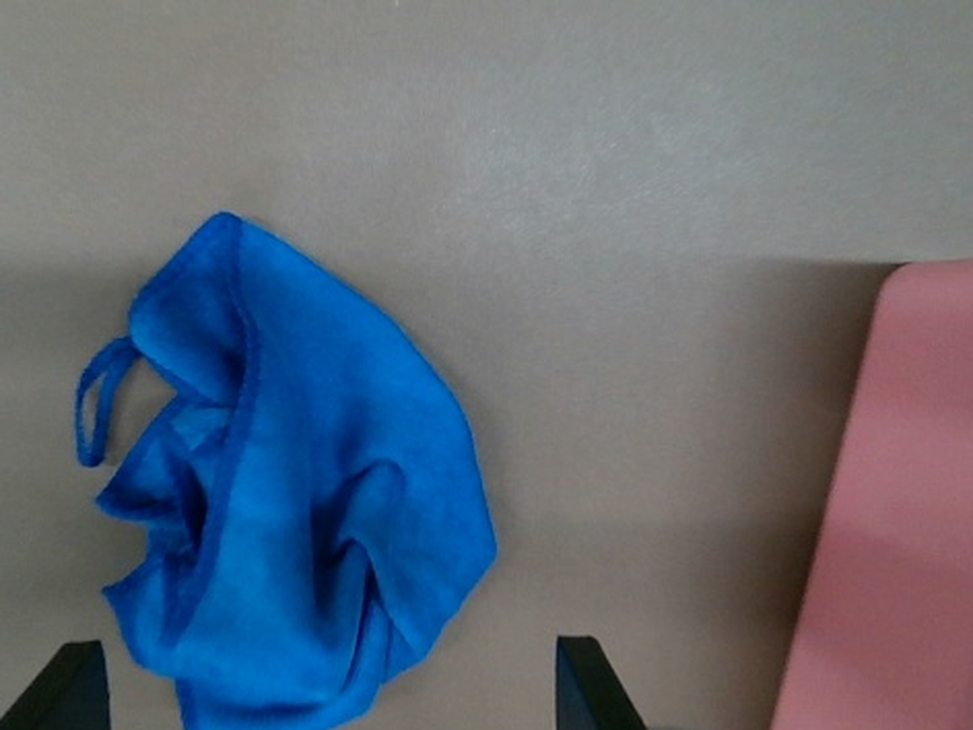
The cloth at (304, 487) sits 8.8 cm from the gripper's fingertips.
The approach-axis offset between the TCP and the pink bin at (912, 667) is 5.2 cm.
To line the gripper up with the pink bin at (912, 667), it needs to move 15.9 cm to the right.
